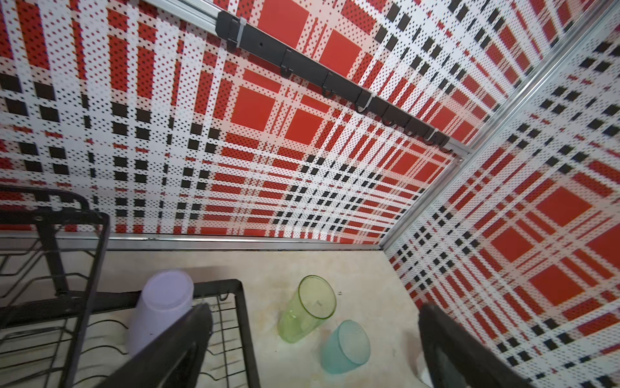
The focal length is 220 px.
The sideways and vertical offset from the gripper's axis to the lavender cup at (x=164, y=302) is 0.20 m to the left and 0.17 m down.
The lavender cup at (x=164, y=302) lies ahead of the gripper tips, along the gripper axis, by 0.14 m.
